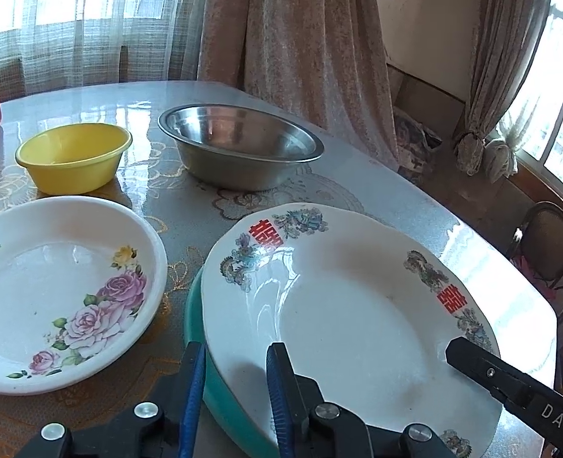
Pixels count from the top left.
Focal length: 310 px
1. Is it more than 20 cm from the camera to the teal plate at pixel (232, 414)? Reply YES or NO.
NO
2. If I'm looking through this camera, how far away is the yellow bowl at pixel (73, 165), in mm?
It's 203 mm away.
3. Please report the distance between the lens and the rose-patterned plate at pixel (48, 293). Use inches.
Somewhere near 5.7 in.
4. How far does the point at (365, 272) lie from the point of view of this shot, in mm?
222 mm from the camera.
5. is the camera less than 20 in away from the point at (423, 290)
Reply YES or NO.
YES
